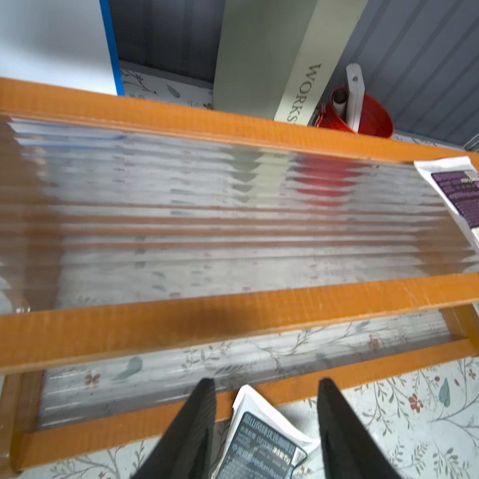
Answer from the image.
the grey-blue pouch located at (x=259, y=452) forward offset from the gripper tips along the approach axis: 0.056m
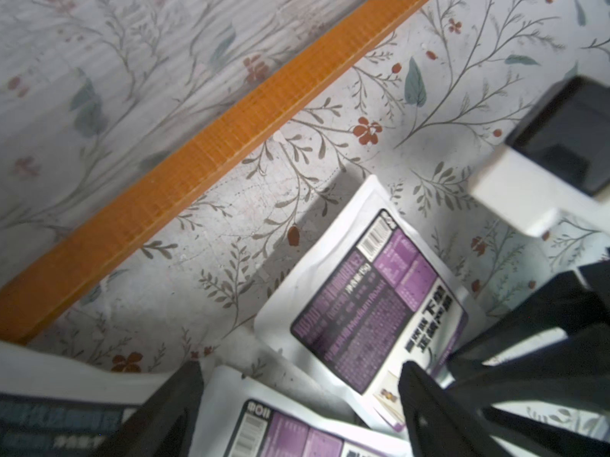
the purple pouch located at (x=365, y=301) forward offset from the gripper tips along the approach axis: 0.047m
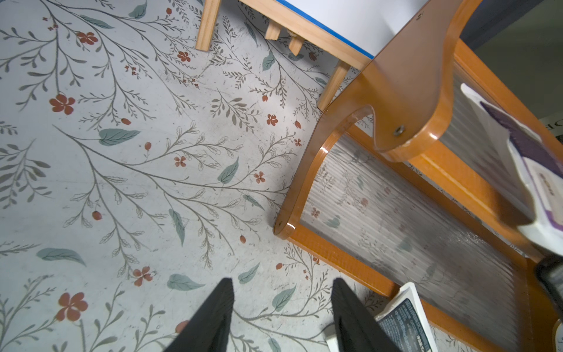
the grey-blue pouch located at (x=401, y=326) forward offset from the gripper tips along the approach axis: 0.059m
